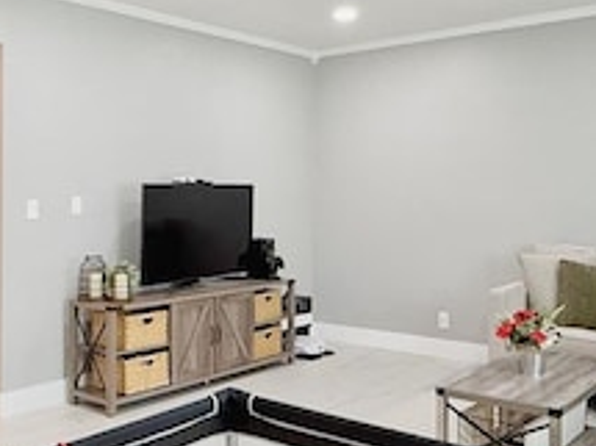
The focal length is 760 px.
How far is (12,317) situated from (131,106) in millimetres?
1659

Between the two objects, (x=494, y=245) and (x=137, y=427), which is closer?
(x=137, y=427)

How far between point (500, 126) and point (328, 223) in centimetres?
171

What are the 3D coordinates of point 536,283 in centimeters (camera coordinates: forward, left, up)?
(529, -159, -42)

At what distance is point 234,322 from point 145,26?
2158 mm

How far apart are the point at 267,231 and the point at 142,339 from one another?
2.04 meters

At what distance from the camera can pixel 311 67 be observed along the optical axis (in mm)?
6888

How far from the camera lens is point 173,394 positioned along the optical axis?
16.3ft

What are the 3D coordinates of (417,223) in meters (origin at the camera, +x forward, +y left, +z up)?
(6.27, -0.94, -0.01)

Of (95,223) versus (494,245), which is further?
(494,245)

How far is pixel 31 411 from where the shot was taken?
4.46m

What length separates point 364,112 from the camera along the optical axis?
21.6 ft

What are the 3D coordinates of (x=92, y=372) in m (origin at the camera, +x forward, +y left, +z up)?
(4.65, 1.30, -0.94)

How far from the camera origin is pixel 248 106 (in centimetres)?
617

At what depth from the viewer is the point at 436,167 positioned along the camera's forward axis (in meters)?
6.19

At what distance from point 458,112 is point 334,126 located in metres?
1.17

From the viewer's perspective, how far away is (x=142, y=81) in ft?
17.2

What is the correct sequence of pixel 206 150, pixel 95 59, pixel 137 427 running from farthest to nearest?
pixel 206 150 → pixel 95 59 → pixel 137 427

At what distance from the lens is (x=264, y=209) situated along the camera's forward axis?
6.36 meters

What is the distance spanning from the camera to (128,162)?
16.9 feet

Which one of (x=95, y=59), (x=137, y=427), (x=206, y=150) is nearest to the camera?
(x=137, y=427)

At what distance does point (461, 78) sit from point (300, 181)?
1.61 metres

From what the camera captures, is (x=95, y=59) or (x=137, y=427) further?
(x=95, y=59)
